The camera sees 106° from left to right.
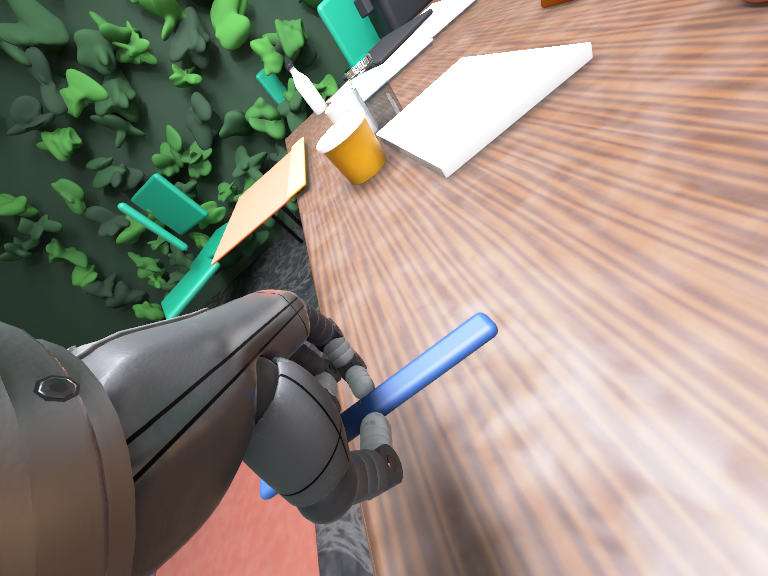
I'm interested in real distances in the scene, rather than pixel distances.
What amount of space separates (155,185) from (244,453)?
8.572ft

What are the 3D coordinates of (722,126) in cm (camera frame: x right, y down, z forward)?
(24.7, -11.8, 21.1)

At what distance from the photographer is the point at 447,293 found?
10.54 inches

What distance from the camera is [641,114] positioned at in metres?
0.259

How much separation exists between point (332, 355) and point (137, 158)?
2.962 metres

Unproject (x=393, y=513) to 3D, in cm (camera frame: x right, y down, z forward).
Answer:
(0.6, 14.6, 18.7)

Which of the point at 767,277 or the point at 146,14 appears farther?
the point at 146,14

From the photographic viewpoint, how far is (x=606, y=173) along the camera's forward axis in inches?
9.62

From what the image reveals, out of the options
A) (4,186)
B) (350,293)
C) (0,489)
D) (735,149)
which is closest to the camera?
(0,489)

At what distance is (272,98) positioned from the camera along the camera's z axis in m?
2.235

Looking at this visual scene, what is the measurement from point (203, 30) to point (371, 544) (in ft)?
8.945

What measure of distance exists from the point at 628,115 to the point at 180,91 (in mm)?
2770

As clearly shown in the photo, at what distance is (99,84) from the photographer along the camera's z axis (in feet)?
5.910

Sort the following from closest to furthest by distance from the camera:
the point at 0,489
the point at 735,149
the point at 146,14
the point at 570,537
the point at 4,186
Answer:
the point at 0,489 → the point at 570,537 → the point at 735,149 → the point at 146,14 → the point at 4,186

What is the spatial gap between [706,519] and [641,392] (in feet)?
0.172

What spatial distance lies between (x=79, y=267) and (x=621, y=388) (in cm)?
345.2

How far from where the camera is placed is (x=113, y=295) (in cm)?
253.1

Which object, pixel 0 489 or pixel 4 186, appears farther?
pixel 4 186

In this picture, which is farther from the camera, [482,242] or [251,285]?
[251,285]

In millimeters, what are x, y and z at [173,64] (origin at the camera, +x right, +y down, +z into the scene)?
(-1368, -1452, 1877)

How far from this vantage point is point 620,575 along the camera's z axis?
12.3cm

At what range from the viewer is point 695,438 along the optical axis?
0.133m

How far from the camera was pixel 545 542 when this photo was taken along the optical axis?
14.1 cm
